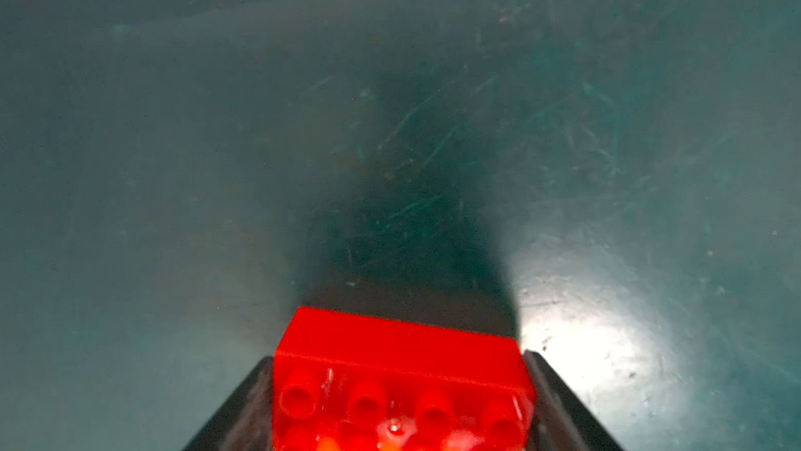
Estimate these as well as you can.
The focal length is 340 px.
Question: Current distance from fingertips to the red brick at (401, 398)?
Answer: It measures 17 millimetres.

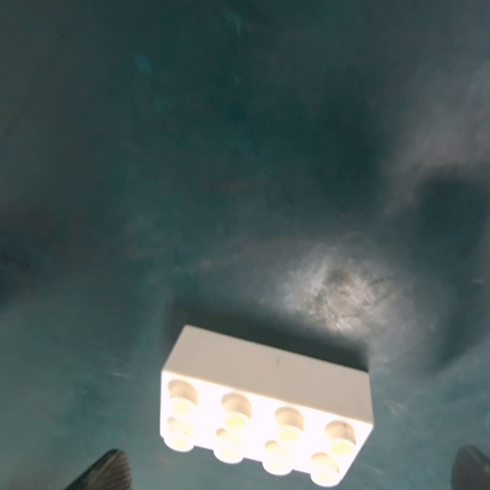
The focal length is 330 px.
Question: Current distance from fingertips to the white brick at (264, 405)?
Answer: It measures 18 millimetres.

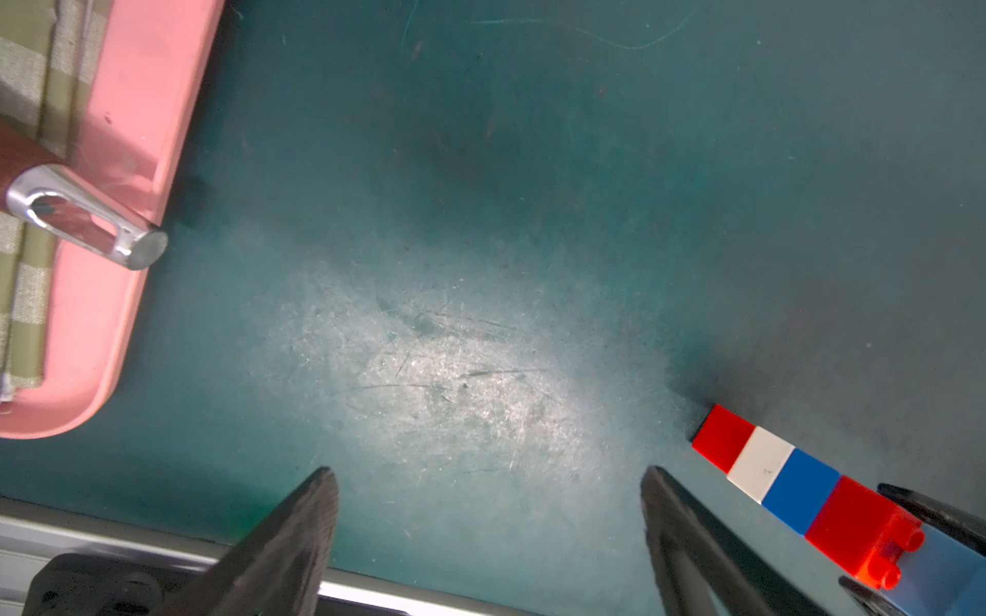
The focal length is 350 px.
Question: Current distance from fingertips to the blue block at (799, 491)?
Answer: It measures 166 millimetres.

